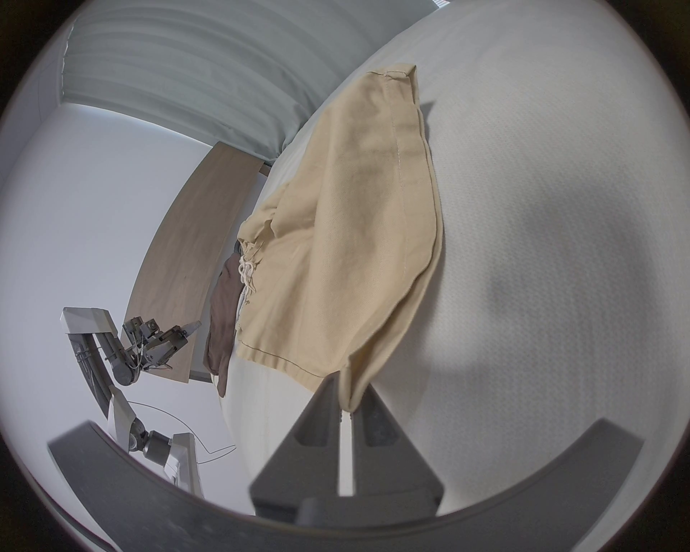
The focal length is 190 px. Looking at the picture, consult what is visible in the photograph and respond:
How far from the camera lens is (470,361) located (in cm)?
6.2

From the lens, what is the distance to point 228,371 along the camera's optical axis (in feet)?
1.335

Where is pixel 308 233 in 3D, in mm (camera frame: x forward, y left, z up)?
(205, 40, 49)

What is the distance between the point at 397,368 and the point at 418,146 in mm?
136

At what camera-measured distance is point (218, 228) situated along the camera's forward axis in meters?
0.936

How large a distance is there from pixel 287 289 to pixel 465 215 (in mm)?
153

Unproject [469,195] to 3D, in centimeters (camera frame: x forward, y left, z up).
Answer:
(8.0, -6.5, 4.2)

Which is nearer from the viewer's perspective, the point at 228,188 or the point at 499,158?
the point at 499,158

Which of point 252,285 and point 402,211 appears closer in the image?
point 402,211

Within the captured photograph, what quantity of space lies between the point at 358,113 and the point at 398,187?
6.8cm

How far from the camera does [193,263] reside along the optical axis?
2.668ft

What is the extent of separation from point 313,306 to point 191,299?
1.001m

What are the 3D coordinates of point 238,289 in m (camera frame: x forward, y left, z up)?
(0.455, 0.283, -0.033)

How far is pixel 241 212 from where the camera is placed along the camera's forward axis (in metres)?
1.047

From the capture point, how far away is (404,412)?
0.244 feet

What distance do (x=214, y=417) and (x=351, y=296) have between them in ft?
3.876

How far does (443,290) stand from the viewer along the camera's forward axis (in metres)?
0.080

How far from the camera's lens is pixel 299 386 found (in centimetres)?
14.9

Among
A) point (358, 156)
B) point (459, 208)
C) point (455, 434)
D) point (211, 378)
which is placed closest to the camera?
point (455, 434)

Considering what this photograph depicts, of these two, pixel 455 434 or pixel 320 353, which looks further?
pixel 320 353

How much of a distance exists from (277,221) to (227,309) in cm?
36.3

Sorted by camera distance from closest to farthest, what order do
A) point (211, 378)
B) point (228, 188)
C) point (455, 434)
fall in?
1. point (455, 434)
2. point (211, 378)
3. point (228, 188)

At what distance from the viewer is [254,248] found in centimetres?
36.4
